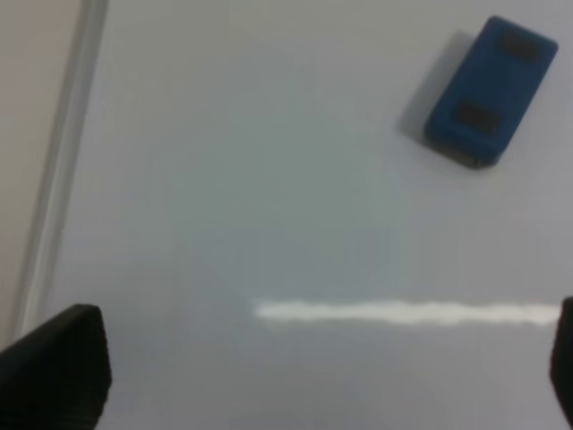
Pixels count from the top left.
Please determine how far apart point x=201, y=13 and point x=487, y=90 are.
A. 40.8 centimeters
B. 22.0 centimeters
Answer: B. 22.0 centimeters
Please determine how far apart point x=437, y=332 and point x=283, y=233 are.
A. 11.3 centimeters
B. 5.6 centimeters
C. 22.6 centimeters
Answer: A. 11.3 centimeters
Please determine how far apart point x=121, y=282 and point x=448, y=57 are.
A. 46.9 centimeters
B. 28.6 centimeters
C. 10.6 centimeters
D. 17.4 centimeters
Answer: B. 28.6 centimeters
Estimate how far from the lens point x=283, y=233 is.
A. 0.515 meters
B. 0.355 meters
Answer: B. 0.355 meters
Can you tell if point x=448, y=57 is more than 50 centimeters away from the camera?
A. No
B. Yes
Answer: A. No
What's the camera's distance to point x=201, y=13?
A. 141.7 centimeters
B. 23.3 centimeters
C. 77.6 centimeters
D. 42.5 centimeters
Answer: D. 42.5 centimeters
